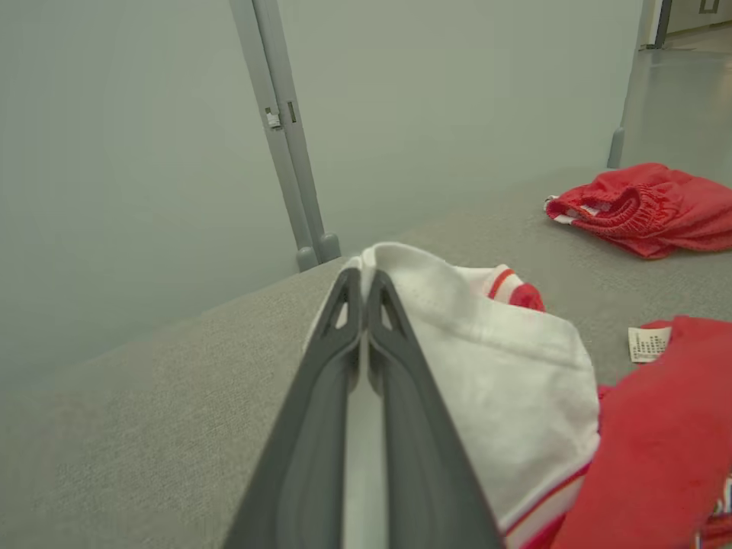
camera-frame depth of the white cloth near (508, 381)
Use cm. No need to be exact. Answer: From the viewpoint of this photo, the white cloth near (508, 381) is 12 centimeters away.
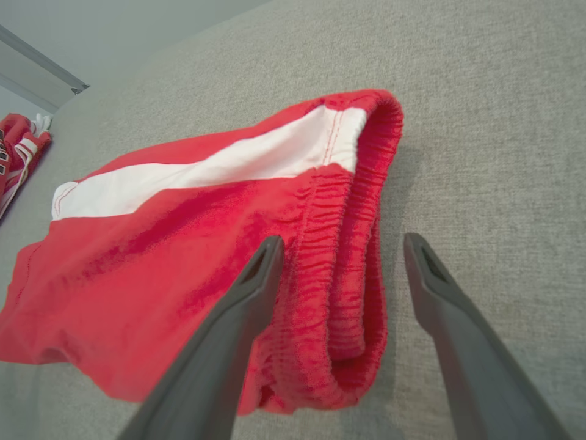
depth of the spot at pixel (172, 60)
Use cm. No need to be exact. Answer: From the viewpoint of this photo, the spot at pixel (172, 60) is 33 centimeters away.
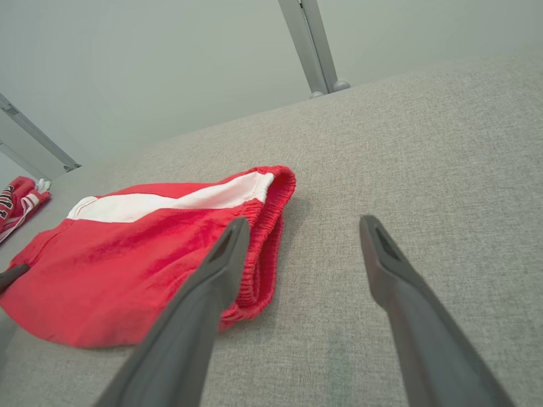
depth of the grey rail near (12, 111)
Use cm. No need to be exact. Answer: From the viewpoint of this photo, the grey rail near (12, 111) is 92 centimeters away.
